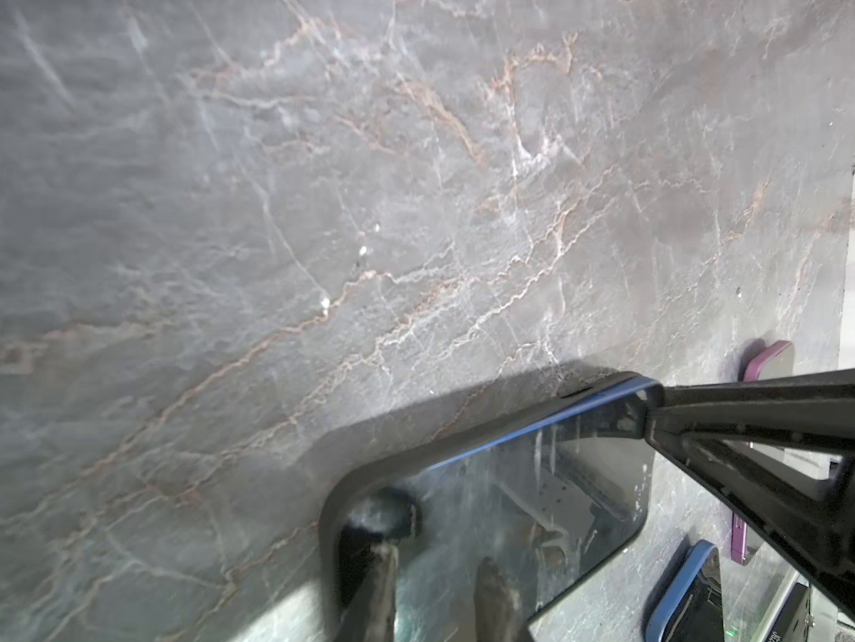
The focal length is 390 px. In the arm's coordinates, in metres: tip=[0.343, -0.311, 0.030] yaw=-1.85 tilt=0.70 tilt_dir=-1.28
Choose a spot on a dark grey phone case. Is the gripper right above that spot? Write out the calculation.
Dark grey phone case: pixel (329, 518)
Going straight down, the gripper lands at: (401, 551)
Offset right in the image ≈ -0.018 m
Offset up in the image ≈ 0.012 m
Image right, in the arm's axes = (cos(yaw), sin(yaw)) = (cos(-1.85), sin(-1.85)) = (-0.276, -0.961)
Image up, in the arm's axes = (-sin(yaw), cos(yaw)) = (0.961, -0.276)
Move = offset right * image right + offset up * image up = -0.018 * (-0.276, -0.961) + 0.012 * (0.961, -0.276) = (0.017, 0.014) m
Goal = tip + move = (0.343, -0.311) + (0.017, 0.014) = (0.360, -0.297) m
Distance to move = sqrt(0.017^2 + 0.014^2) = 0.022 m
Lined up (within 0.02 m)? 0.022 >= 0.02, so no
